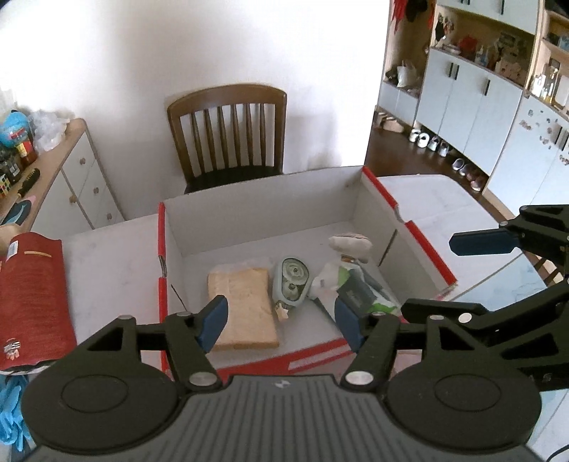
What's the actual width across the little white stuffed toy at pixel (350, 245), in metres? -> 0.03 m
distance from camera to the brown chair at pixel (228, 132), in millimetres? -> 996 mm
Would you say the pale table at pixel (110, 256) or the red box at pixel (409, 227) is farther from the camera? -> the pale table
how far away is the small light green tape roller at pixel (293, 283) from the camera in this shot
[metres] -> 0.32 m
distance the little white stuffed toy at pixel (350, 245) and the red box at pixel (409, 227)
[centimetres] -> 7 cm
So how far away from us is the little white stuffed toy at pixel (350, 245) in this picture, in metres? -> 0.29 m
